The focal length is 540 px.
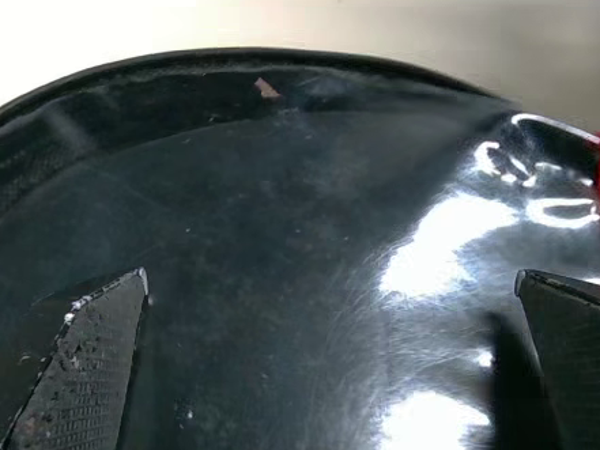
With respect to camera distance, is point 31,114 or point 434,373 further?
point 31,114

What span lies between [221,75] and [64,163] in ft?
0.14

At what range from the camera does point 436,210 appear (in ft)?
0.38

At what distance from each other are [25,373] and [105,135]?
0.240ft

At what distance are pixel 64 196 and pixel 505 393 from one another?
0.319ft

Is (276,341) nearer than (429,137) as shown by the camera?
Yes

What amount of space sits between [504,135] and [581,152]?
0.02m

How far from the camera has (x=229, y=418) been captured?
92mm

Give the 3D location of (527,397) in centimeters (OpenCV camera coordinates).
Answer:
(4.1, 3.1, 9.6)

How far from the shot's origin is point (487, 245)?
0.11 metres

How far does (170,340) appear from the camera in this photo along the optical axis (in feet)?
0.33

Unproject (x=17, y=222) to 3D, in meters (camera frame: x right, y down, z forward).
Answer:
(-0.059, -0.001, 0.110)

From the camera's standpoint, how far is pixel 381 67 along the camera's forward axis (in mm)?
135

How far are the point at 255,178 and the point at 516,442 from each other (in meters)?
0.07

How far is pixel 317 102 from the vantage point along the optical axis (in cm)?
13.3

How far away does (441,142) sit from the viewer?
12.5cm

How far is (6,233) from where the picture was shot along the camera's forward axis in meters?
0.11

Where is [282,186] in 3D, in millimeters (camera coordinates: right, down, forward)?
(-4, -8, 120)

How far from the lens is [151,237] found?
4.38 inches
